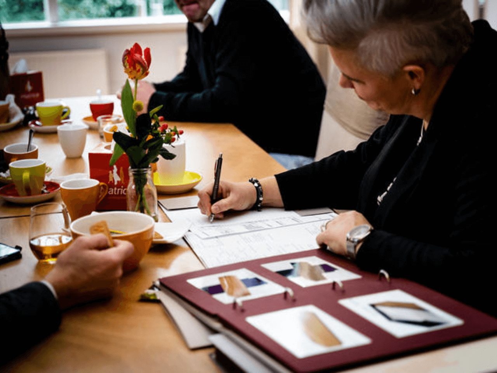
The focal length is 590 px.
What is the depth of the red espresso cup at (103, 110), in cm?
221.5
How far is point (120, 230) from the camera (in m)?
1.005
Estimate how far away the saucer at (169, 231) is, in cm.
113.8
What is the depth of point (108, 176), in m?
1.286
